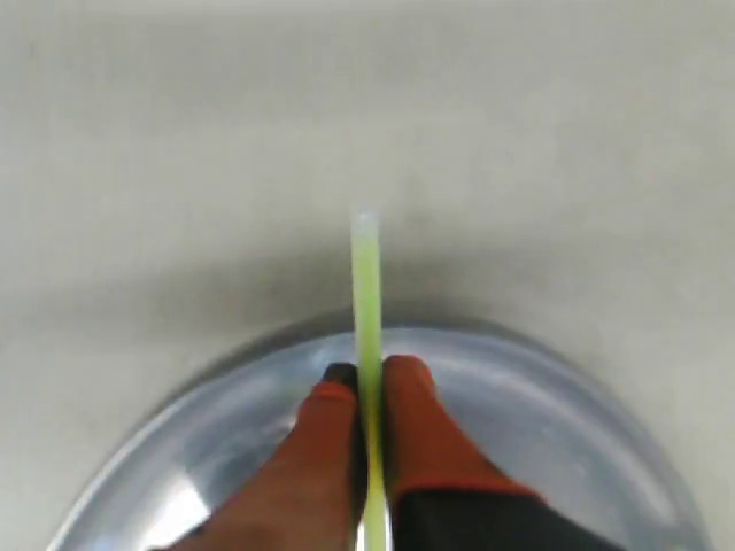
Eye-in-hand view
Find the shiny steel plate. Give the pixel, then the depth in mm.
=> <551, 367>, 223 millimetres
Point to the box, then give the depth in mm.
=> I can't see the box here.
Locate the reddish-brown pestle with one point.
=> This photo doesn't show any reddish-brown pestle.
